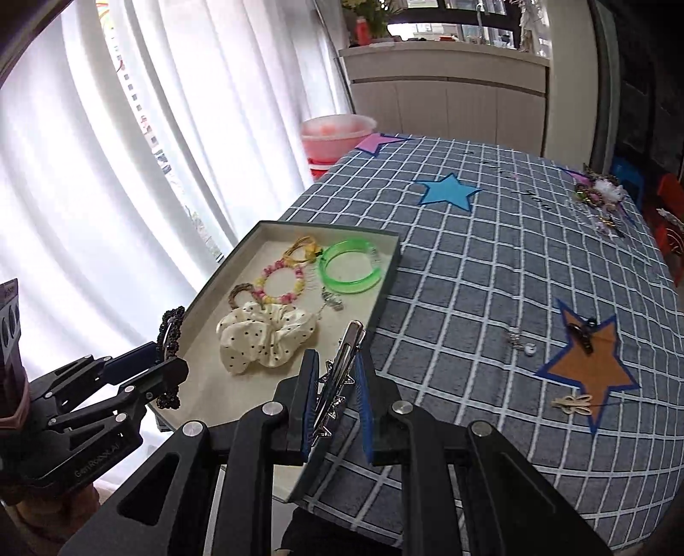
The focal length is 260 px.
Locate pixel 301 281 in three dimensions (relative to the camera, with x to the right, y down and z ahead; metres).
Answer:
(-0.040, -0.013, 0.311)

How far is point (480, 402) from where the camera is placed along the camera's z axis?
18.8 centimetres

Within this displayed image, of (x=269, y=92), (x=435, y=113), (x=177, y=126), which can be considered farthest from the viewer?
(x=435, y=113)

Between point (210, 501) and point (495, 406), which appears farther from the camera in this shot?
point (495, 406)

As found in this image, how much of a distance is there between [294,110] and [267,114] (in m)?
0.28

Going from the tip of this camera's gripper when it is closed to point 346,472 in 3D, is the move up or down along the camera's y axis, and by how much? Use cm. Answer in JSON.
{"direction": "down", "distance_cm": 11.1}

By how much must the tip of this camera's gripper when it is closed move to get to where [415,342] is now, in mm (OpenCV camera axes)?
(76, 12, 113)

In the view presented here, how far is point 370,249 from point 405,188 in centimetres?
17.7

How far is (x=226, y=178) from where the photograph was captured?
30.69 inches

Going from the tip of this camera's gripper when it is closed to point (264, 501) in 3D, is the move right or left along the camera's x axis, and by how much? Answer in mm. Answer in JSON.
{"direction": "left", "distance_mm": 16}

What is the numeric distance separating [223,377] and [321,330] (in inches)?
4.63

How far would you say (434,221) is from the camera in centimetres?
34.8

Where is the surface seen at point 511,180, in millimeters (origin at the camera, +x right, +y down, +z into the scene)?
(340, -214, 387)

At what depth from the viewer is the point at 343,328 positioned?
10.46 inches

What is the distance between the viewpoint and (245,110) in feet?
2.33

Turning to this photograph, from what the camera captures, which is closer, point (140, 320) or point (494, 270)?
point (494, 270)

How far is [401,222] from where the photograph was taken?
36.1 cm

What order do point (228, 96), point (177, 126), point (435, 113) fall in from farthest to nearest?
point (435, 113), point (228, 96), point (177, 126)

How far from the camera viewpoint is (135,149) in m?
0.41

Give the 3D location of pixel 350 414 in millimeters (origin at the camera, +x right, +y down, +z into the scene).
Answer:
(14, 106, 211)

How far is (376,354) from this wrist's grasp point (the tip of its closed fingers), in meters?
0.12

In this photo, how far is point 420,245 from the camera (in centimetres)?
32.3

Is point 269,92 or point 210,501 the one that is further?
point 269,92

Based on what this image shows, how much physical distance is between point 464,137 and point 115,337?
1.80 m

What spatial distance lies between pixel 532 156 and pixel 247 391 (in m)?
0.74

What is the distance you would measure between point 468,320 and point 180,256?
69.6 cm

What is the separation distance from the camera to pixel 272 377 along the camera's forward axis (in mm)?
244
